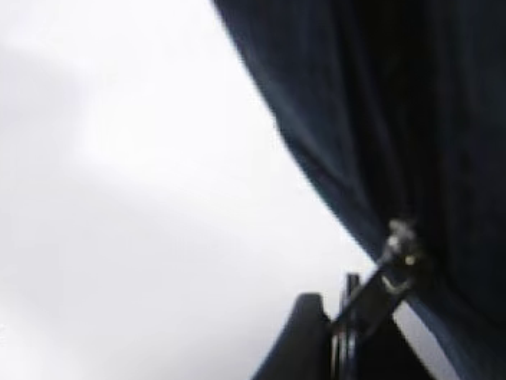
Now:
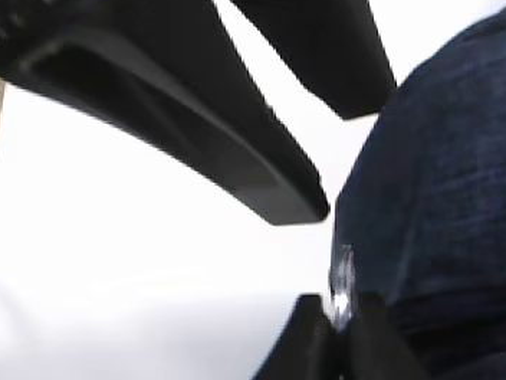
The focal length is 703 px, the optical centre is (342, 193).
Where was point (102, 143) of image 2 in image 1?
[34, 185]
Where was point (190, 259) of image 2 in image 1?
[162, 288]
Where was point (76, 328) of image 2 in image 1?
out of view
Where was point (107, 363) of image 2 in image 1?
out of view
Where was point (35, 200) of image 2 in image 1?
out of view
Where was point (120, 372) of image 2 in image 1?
out of view
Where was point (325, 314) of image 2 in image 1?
on the gripper
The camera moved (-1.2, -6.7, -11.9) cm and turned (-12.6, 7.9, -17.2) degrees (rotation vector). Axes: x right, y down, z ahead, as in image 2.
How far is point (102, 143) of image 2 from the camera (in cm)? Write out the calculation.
Same point in image 1: (34, 185)
Lens distortion: small
With the camera's turn undone = (34, 185) rotated by (12.6, -7.9, 17.2) degrees = (-62, -96)
Disparity in y = -96 − 143 = -239 px
Pixels from centre = -96 − 193 = -289 px
Depth = (focal length × move down − pixels from centre × move ahead) / disparity = (703 × (-6.7) − (-289) × (-11.9)) / (-239) = (-4710.1 − 3439.1) / (-239) = -8149.2 / (-239) = 34.1 cm
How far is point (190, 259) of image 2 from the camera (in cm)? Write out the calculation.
Same point in image 1: (162, 288)
Lens distortion: small
With the camera's turn undone = (162, 288) rotated by (12.6, -7.9, 17.2) degrees = (57, 60)
Disparity in y = 60 − 259 = -199 px
Pixels from centre = 60 − 193 = -133 px
Depth = (focal length × move down − pixels from centre × move ahead) / disparity = (703 × (-6.7) − (-133) × (-11.9)) / (-199) = (-4710.1 − 1582.7) / (-199) = -6292.8 / (-199) = 31.6 cm
